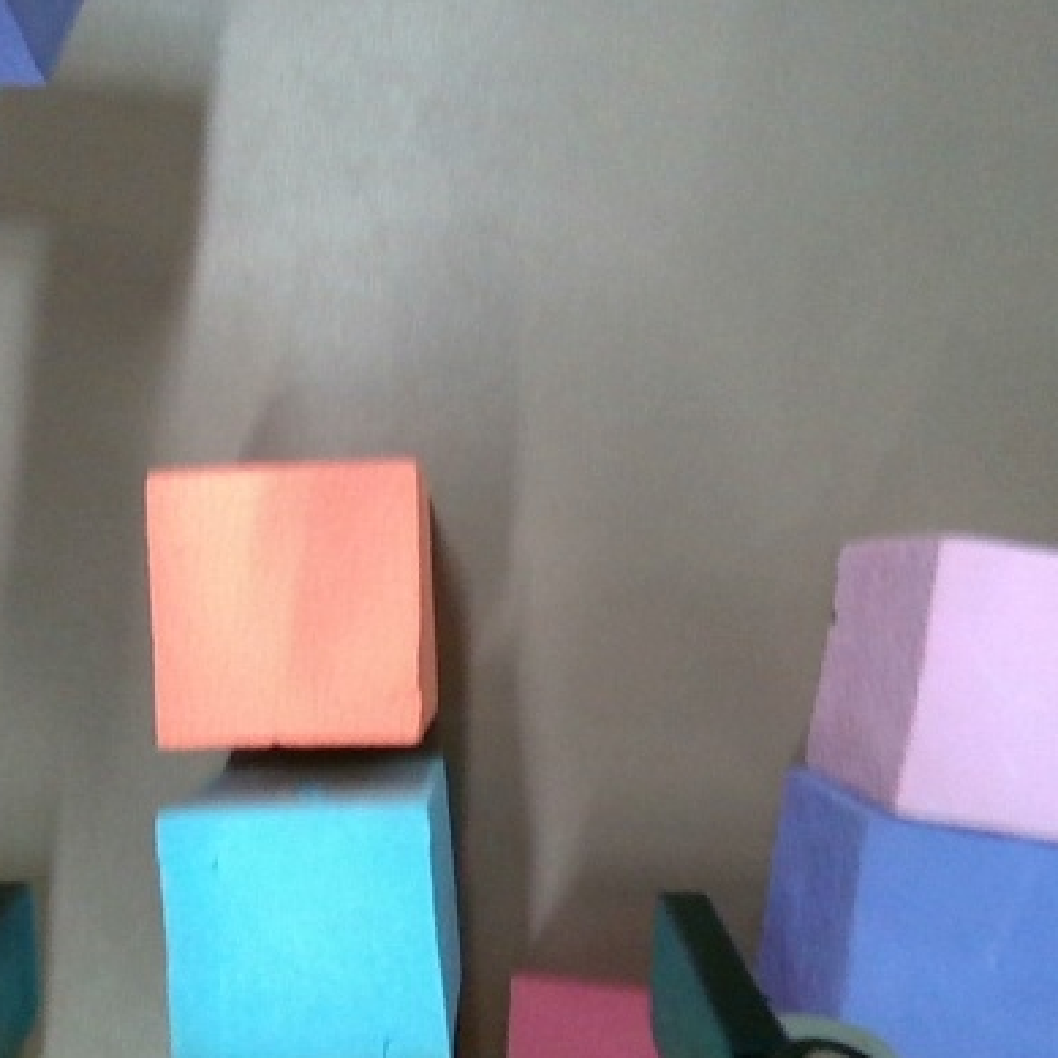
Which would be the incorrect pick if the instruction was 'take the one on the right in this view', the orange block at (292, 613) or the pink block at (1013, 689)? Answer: the orange block
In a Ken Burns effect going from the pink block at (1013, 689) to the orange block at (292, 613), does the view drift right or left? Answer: left
